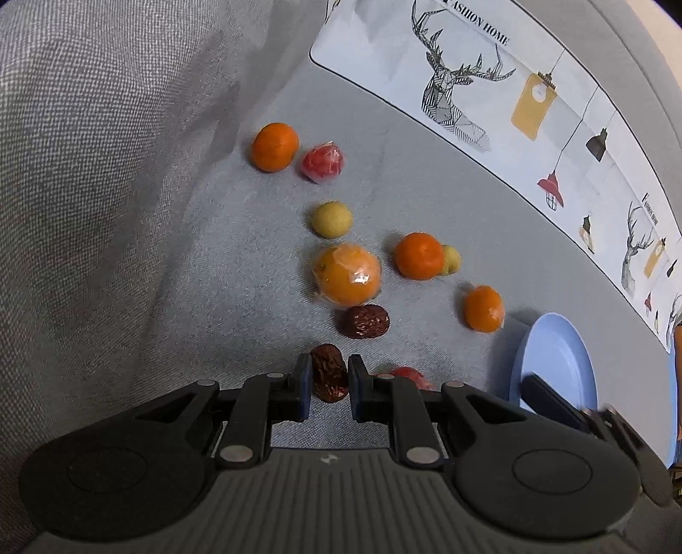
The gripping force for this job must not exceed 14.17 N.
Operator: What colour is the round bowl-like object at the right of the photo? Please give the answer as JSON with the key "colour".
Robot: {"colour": "light blue"}
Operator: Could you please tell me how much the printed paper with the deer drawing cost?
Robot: I'm sorry, but the photo can't show what the printed paper cost.
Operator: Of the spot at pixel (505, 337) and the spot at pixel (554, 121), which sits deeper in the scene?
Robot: spot at pixel (554, 121)
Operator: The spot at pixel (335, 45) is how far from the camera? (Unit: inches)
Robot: 12.3
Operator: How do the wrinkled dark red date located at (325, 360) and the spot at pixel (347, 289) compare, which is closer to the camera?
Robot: wrinkled dark red date located at (325, 360)
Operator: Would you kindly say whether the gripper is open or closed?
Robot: The gripper is partly open, with a small gap between its fingertips.
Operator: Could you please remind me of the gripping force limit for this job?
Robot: The gripping force limit for this job is 14.17 N.
